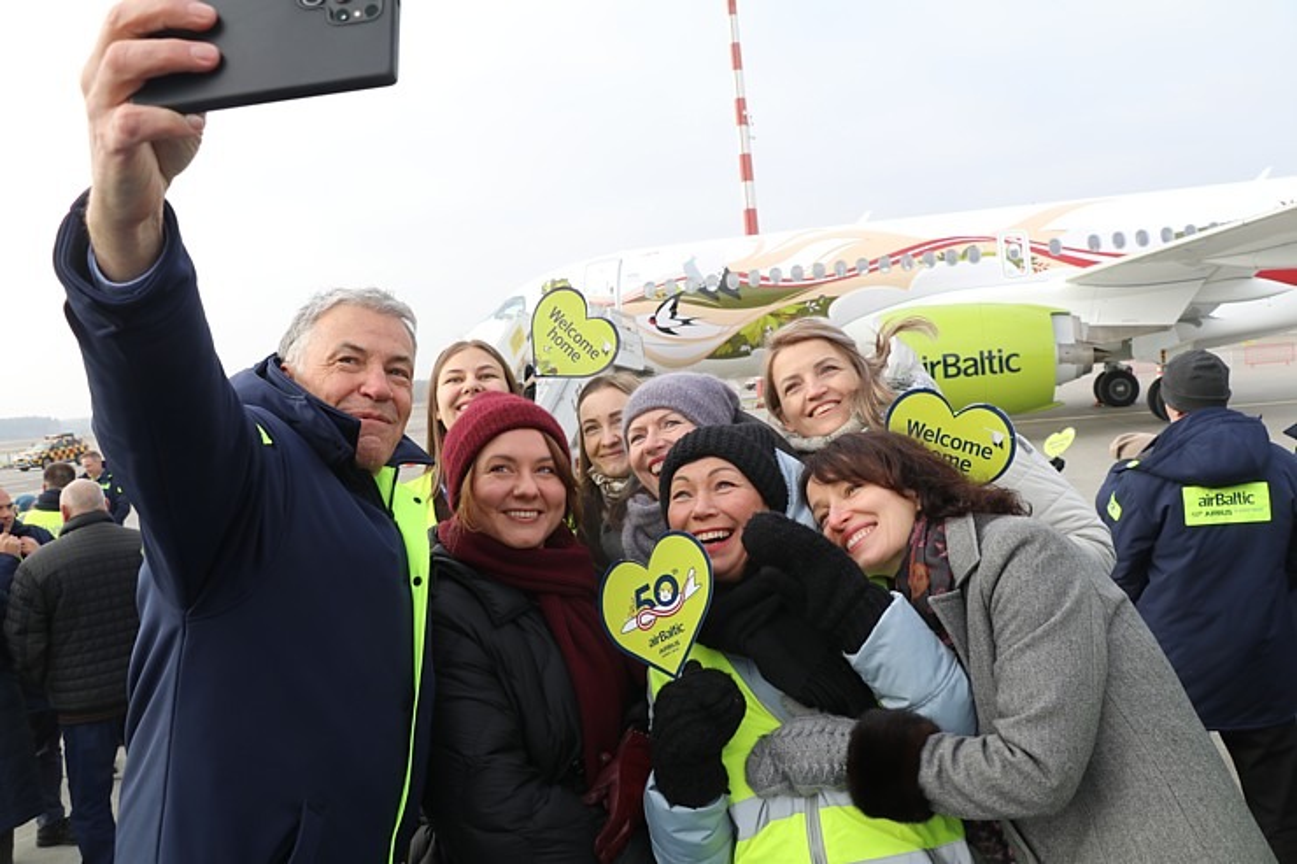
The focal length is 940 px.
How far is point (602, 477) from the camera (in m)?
2.121
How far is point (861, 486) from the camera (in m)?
1.259
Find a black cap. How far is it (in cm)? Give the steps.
Location: (733, 451)
Edge pixels: (666, 454), (779, 465)
Size in the image = √((779 - 666)² + (465 - 454)²) = 114 px
Actual size ≈ 16.2 cm
Depth = focal length · actual size / size in the image = 940 · 16.2 / 114 = 133.6 cm
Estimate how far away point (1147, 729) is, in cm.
106.7
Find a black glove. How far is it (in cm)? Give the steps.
Location: (694, 735)
Edge pixels: (684, 805), (705, 670)
Size in the image = √((705 - 684)² + (805 - 670)²) = 137 px
Actual size ≈ 16.0 cm
Depth = focal length · actual size / size in the image = 940 · 16.0 / 137 = 109.8 cm
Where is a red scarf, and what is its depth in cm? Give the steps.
Location: (563, 619)
Edge pixels: (458, 517), (619, 735)
Size in the image = √((619 - 458)² + (735 - 517)²) = 271 px
Actual size ≈ 37.6 cm
Depth = focal length · actual size / size in the image = 940 · 37.6 / 271 = 130.4 cm
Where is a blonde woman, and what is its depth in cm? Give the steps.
Location: (863, 398)
Edge pixels: (768, 342), (1112, 538)
Size in the image = √((1112 - 768)² + (538 - 342)²) = 396 px
Actual size ≈ 74.9 cm
Depth = focal length · actual size / size in the image = 940 · 74.9 / 396 = 177.8 cm
